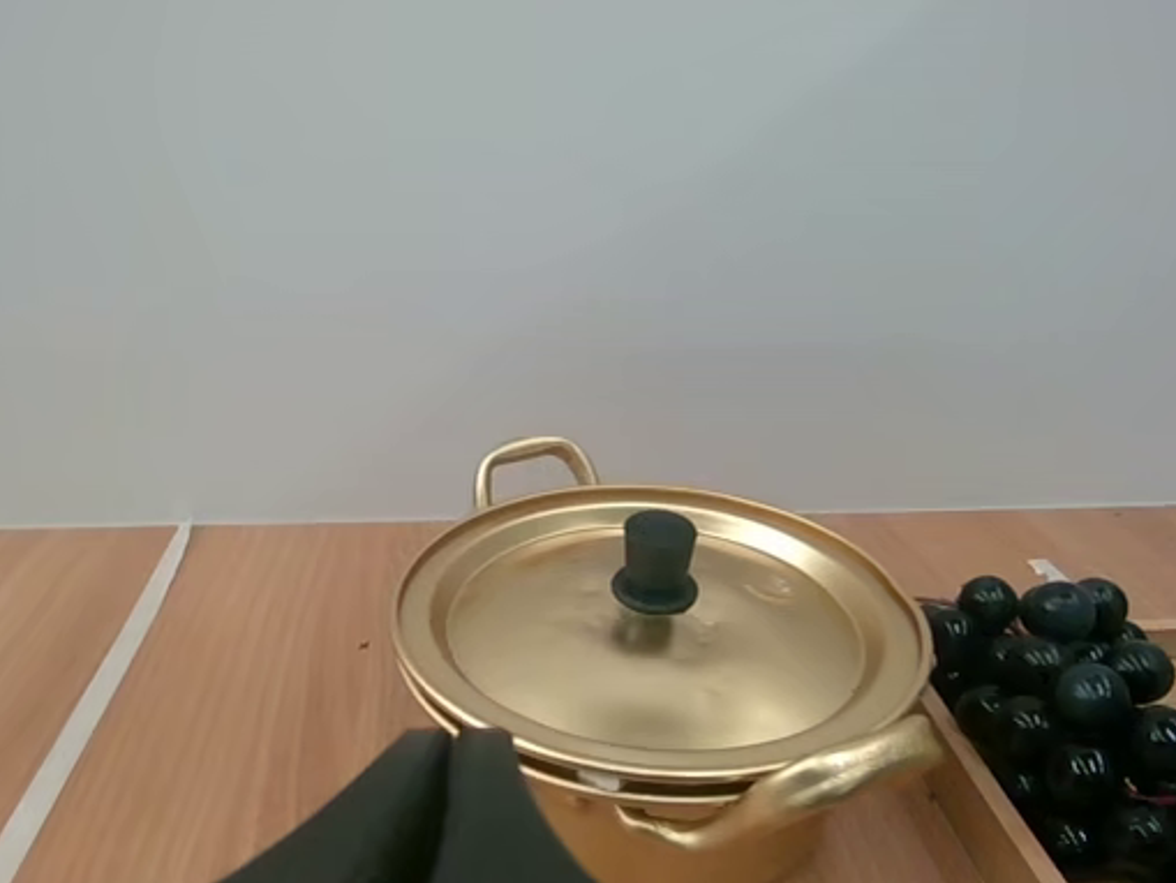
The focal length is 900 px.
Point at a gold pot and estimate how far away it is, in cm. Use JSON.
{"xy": [657, 687], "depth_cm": 25.4}
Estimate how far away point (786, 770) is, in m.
0.208
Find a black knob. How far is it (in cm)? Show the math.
Pixel: (657, 562)
Opposite edges: (653, 509), (653, 616)
Size in pixels = 616 - 509 = 107 px
Real size: about 3.4 cm
Depth = focal length * real size / size in pixels = 900 * 3.4 / 107 = 28.6 cm
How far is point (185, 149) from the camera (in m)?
0.396
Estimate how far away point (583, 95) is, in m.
0.396
